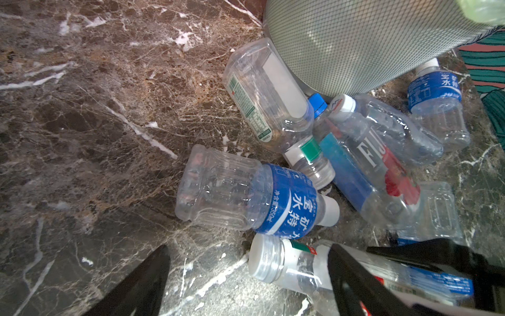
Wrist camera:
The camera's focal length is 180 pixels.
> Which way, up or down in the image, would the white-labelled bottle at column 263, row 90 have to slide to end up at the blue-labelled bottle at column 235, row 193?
down
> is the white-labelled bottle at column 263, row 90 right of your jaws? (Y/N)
Y
